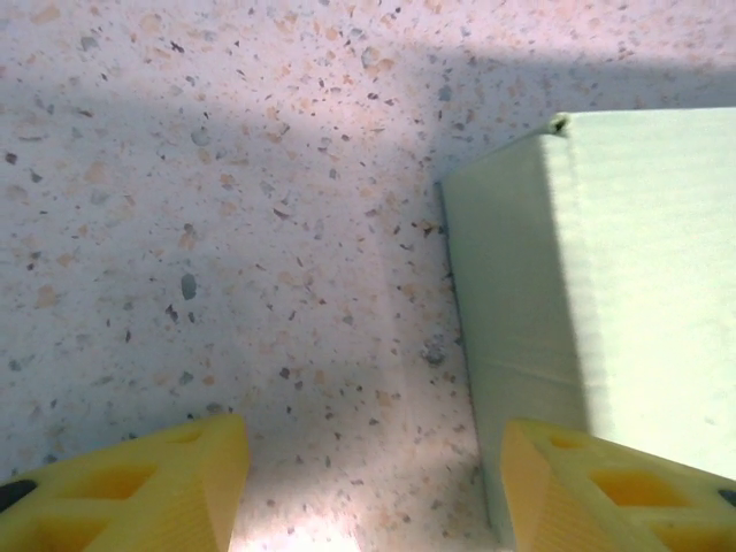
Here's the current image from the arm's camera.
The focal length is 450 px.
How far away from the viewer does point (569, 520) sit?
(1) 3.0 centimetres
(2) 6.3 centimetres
2
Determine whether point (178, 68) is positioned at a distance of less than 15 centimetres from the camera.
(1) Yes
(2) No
1
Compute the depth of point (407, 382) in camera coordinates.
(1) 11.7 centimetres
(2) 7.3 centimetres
1
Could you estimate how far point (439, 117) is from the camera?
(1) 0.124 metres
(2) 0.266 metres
1
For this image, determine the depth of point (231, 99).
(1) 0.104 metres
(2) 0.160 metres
1
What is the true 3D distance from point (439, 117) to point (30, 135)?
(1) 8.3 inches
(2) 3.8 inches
2
